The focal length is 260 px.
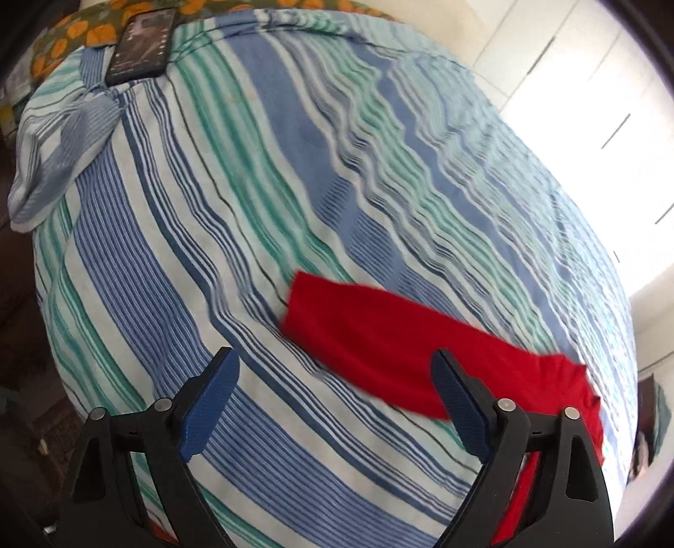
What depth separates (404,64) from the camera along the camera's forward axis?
13.48 inches

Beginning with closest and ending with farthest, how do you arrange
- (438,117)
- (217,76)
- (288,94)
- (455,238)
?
(217,76) → (288,94) → (455,238) → (438,117)

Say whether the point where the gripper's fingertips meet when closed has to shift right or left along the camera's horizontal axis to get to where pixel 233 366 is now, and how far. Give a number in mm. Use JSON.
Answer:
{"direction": "left", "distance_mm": 42}

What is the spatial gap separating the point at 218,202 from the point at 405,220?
0.194 m

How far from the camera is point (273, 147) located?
0.214m

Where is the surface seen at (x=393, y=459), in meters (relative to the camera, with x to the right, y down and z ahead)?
(0.044, 0.133, 0.155)

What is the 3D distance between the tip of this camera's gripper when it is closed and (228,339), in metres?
0.072

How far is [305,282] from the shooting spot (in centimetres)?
20.3

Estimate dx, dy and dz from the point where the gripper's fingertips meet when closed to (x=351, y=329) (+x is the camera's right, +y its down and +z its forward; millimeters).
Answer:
(14, 5, 68)

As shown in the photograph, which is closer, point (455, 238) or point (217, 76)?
point (217, 76)

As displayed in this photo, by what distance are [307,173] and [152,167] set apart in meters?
0.141

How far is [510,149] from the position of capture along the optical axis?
73.1cm

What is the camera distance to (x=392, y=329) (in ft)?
0.688

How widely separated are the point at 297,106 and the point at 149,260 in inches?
8.06

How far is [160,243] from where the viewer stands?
0.150m

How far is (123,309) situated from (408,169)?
1.102ft

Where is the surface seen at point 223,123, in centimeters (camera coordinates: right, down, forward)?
(-9.7, -13.7, 18.6)

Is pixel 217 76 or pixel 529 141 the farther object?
pixel 529 141

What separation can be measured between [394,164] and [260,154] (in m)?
0.170

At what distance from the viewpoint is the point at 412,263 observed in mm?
255

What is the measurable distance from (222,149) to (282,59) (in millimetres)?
144

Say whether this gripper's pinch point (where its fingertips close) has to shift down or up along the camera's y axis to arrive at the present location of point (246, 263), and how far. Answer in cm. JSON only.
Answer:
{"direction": "up", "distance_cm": 4.6}

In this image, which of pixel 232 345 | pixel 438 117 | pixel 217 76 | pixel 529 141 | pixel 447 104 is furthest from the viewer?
pixel 529 141

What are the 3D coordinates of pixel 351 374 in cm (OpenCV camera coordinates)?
(1.3, 7.0, 18.1)

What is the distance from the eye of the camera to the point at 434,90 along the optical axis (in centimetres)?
40.5

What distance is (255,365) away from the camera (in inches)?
6.13
